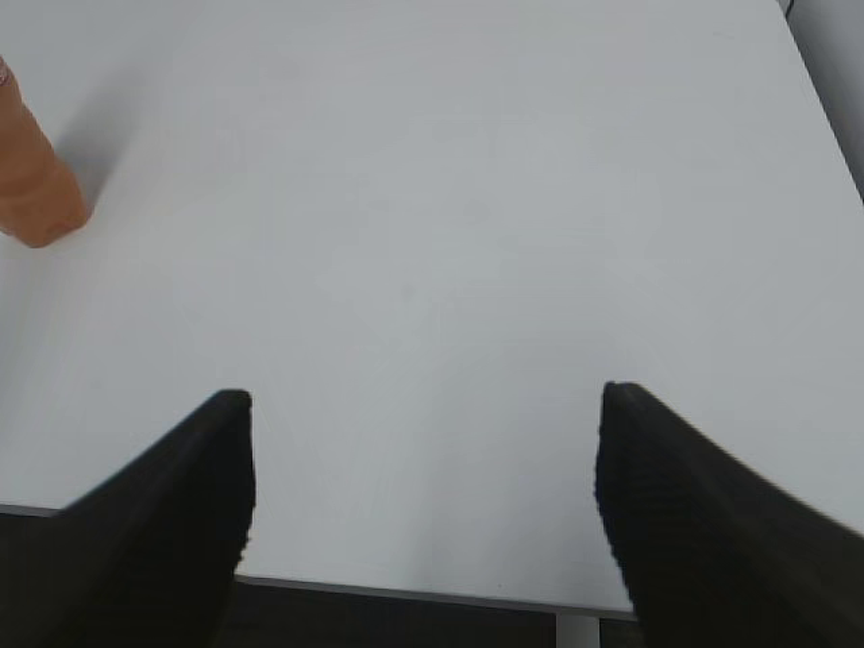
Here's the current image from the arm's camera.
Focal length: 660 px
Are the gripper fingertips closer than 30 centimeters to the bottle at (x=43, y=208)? no
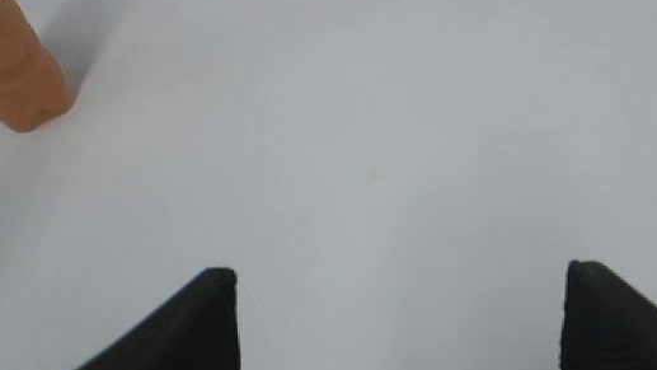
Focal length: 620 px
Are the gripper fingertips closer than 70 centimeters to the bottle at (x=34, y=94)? yes
